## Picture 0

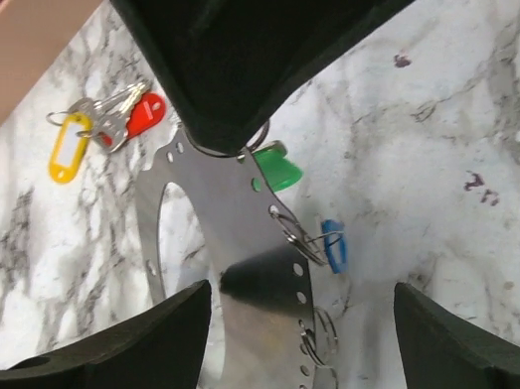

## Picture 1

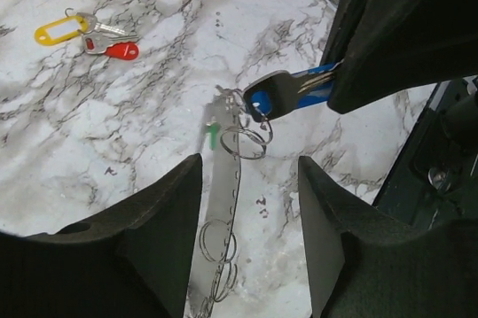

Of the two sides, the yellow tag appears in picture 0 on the left.
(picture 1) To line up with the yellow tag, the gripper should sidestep left.
